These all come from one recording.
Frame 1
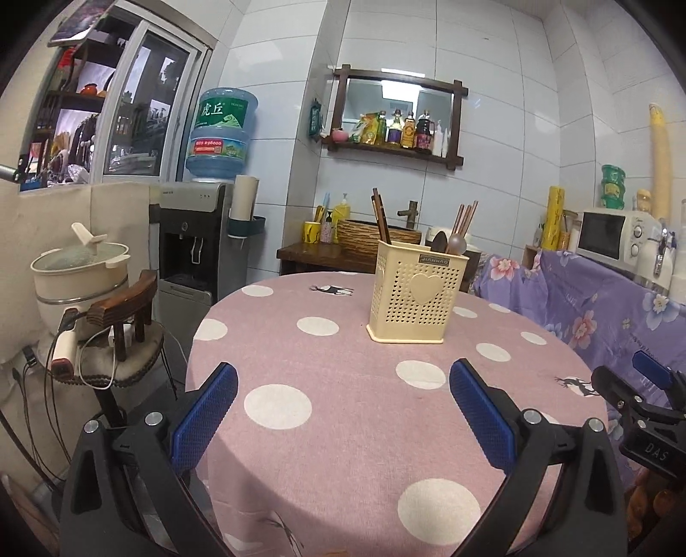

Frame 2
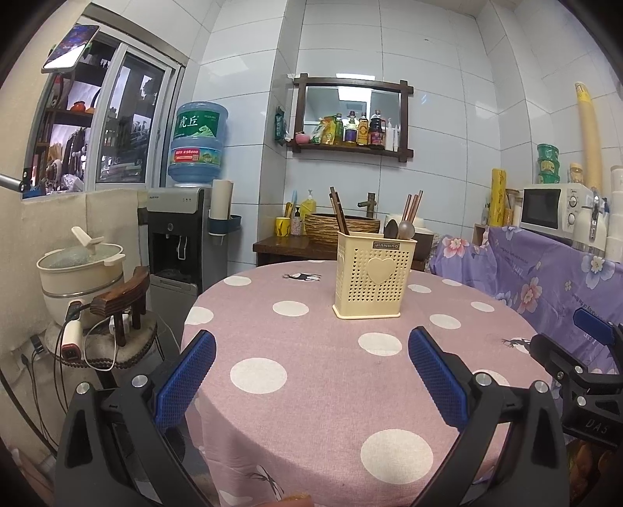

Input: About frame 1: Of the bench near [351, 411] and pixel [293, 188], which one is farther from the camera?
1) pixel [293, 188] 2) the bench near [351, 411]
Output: 1)
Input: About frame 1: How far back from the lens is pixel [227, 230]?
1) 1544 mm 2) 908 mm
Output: 2)
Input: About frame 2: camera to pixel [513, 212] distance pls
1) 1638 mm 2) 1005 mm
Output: 2)
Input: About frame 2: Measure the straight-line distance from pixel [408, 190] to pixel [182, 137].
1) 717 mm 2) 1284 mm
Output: 2)
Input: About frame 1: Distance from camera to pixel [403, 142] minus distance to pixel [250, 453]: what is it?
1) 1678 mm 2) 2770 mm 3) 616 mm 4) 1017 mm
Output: 4)
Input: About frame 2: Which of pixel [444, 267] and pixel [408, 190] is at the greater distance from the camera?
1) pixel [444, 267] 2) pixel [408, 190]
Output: 2)
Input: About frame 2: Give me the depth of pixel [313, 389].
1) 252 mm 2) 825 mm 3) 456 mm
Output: 1)
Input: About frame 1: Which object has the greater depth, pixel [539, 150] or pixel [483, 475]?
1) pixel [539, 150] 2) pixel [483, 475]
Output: 1)
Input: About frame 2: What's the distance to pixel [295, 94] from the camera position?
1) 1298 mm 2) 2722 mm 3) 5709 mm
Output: 1)
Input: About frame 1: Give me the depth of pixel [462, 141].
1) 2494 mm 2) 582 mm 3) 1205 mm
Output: 3)
